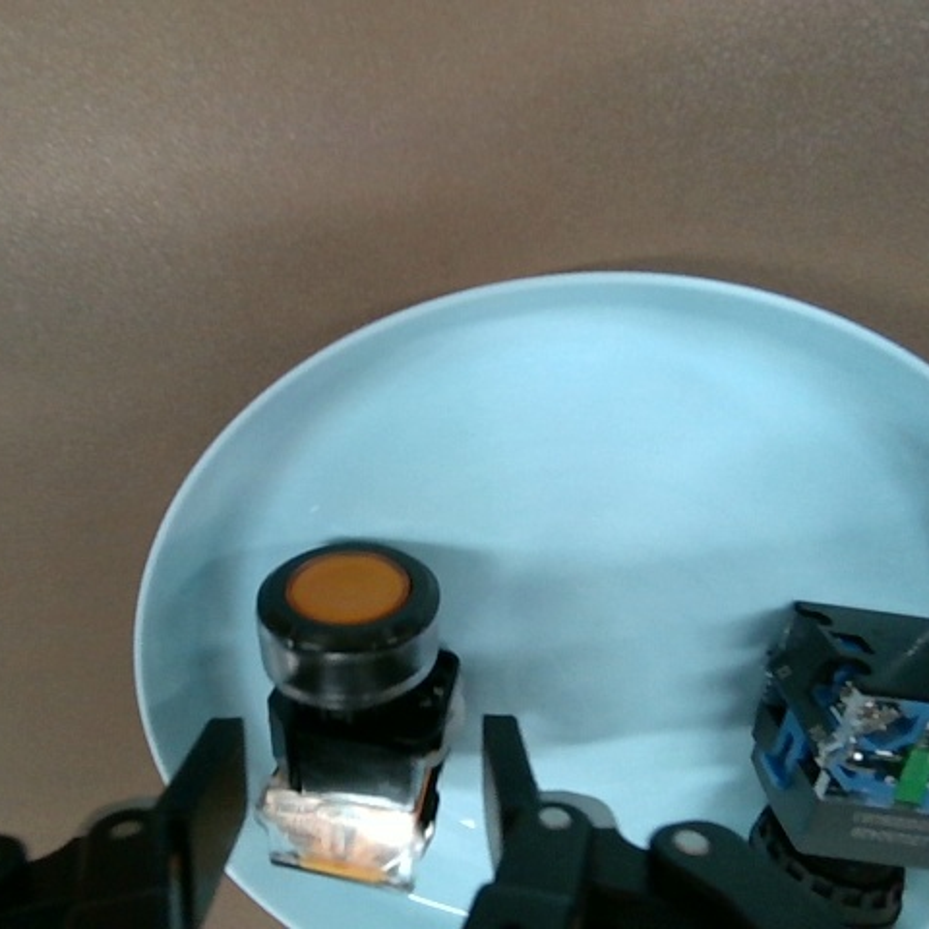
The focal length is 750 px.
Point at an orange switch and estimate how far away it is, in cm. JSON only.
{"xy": [347, 719], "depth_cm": 14.4}
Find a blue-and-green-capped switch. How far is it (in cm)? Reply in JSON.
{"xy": [891, 753], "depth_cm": 13.1}
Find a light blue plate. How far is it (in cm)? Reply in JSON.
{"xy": [618, 486], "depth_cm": 14.5}
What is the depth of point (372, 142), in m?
0.128
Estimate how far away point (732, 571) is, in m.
0.150
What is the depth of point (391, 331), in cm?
12.3
